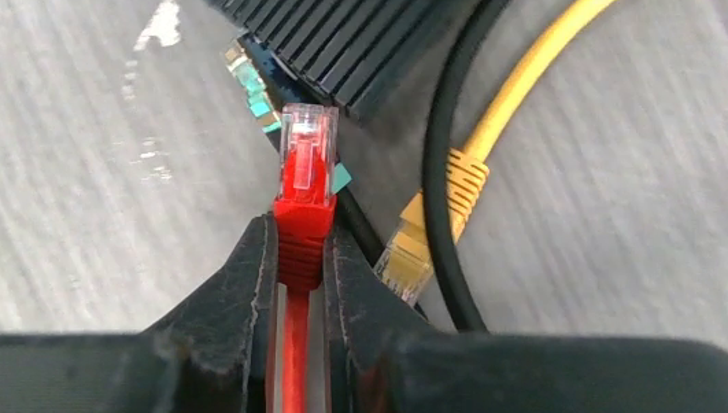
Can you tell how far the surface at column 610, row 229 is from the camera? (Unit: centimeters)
around 15.4 centimeters
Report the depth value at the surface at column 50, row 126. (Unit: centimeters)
around 14.9 centimeters
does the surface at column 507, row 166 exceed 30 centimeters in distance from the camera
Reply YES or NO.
NO
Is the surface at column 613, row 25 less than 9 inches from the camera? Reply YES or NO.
YES
